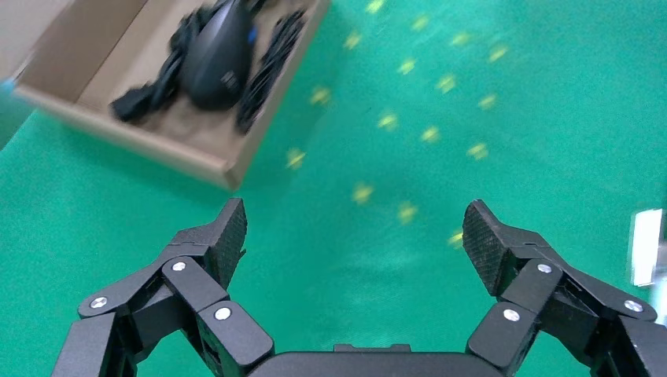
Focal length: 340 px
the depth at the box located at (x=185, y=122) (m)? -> 0.311
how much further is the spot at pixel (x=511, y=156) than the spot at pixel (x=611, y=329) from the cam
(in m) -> 0.225
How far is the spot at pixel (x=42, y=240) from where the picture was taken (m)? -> 0.275
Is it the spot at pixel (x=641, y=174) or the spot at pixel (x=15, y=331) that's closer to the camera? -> spot at pixel (x=15, y=331)
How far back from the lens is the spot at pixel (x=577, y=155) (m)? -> 0.319
